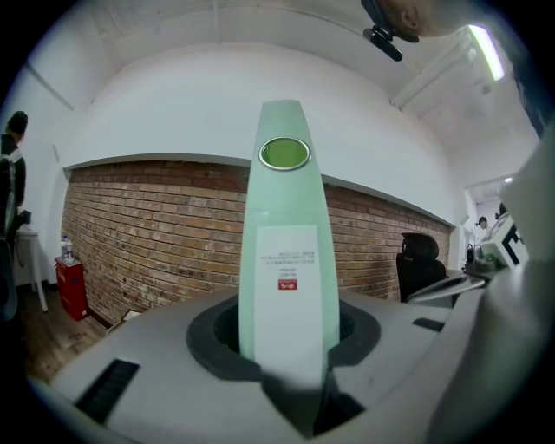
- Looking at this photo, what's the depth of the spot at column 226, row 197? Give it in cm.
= 70.9
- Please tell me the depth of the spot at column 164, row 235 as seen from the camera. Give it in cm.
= 61.9
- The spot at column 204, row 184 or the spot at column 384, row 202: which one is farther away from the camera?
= spot at column 384, row 202
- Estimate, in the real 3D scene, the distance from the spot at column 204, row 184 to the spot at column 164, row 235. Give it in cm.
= 38.8
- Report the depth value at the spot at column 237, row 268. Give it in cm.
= 68.0
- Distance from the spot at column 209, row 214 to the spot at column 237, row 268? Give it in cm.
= 33.8
